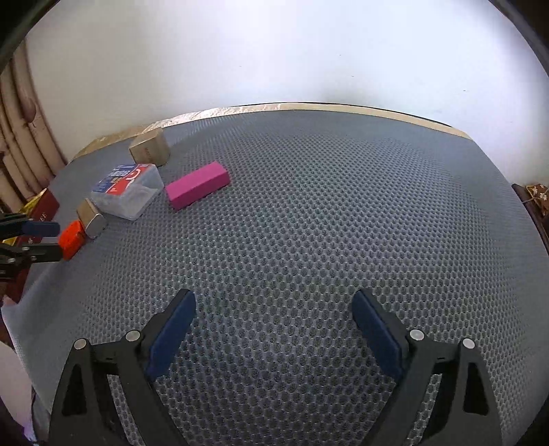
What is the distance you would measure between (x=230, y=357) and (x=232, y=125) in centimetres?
37.7

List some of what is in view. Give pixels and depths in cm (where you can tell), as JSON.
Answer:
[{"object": "red case", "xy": [70, 238]}, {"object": "clear box", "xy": [128, 191]}, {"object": "pink block", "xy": [197, 185], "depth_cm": 21.7}]

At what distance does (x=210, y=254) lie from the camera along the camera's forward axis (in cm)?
17.7

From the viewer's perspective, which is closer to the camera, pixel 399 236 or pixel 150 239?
pixel 399 236

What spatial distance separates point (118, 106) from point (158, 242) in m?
0.579

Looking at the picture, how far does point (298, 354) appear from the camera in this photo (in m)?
0.120

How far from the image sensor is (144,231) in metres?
0.205

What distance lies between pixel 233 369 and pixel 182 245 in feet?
0.393

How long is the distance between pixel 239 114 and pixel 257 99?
0.195ft

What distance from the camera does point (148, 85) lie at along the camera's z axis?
0.380 m

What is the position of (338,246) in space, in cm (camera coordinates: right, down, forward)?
(5.4, 1.1, 16.9)

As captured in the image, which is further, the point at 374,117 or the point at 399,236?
the point at 374,117

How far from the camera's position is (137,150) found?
0.266m

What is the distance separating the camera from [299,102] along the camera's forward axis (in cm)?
39.9

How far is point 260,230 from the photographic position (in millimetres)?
191

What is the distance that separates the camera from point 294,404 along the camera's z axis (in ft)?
0.324

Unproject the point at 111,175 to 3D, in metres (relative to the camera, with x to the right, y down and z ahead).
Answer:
(-0.242, -0.087, 0.240)

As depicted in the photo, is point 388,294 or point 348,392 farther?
point 388,294
